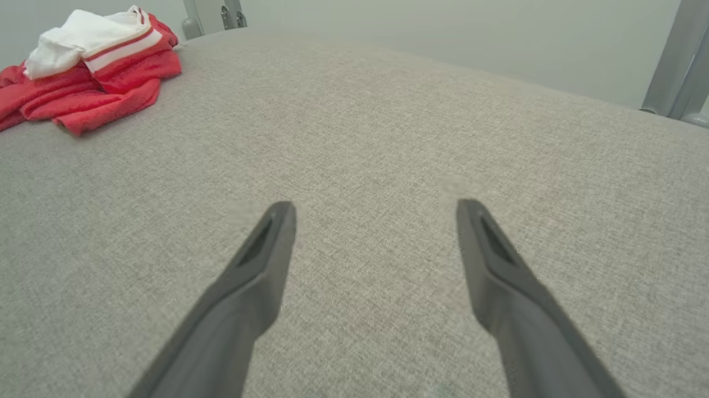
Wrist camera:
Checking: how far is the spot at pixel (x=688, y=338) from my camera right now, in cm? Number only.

15.9

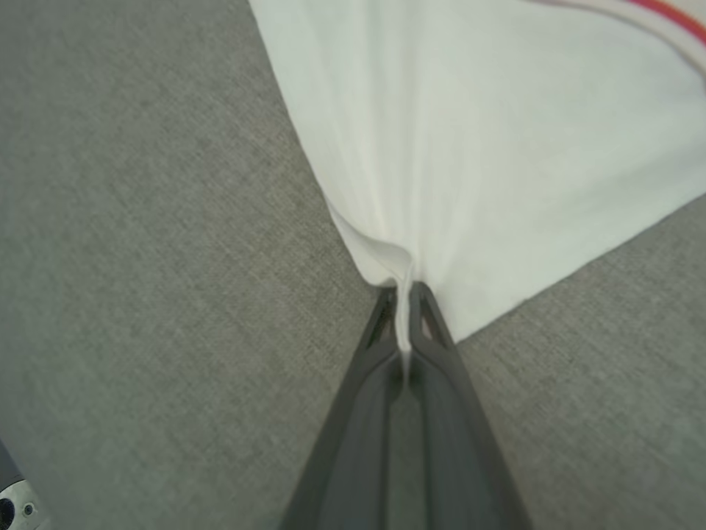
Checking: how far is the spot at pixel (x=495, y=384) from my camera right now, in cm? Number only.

8.9

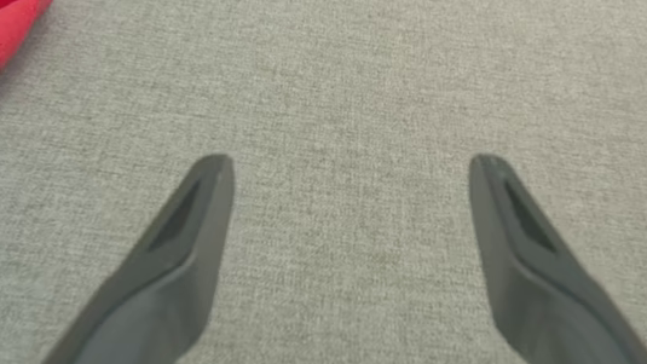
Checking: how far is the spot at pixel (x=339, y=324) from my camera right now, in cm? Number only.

16.5

